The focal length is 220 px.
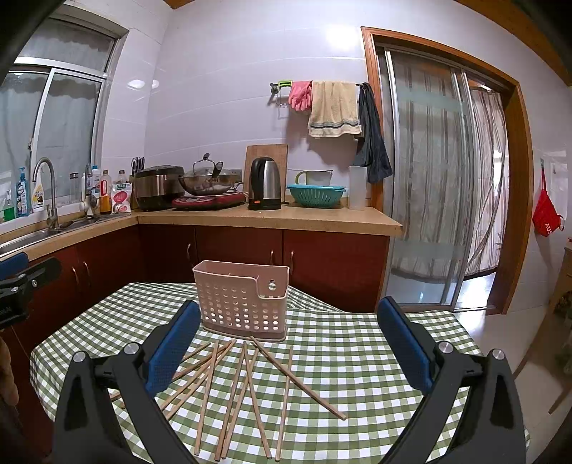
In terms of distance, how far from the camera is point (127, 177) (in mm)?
1106

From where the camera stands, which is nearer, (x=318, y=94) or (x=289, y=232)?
(x=289, y=232)

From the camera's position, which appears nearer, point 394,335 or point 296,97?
point 394,335

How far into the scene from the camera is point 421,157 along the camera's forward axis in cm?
130.1

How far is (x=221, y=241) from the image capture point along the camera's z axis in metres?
0.825

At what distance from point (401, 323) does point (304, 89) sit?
1282 mm

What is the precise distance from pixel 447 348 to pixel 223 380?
1.167ft

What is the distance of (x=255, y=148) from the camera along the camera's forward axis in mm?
1244

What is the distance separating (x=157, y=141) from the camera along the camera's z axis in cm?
137.6

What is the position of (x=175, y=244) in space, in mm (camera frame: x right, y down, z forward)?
(-492, 15, 876)

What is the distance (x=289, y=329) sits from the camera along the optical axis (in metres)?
0.457

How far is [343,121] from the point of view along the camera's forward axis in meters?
1.034

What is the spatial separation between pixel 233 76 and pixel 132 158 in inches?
38.50

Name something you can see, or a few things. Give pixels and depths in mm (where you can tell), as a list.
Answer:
- green checked tablecloth [358,357]: 362 mm
- sliding glass door [440,214]
- pink perforated utensil holder [241,298]: 394 mm

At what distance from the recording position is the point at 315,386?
30.2cm

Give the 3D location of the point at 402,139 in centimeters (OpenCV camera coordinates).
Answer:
(82.8, -73.2, 129.9)

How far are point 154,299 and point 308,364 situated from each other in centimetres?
46.2

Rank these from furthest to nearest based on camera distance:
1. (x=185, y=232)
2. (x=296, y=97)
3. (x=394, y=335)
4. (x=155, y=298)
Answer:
(x=296, y=97), (x=185, y=232), (x=155, y=298), (x=394, y=335)
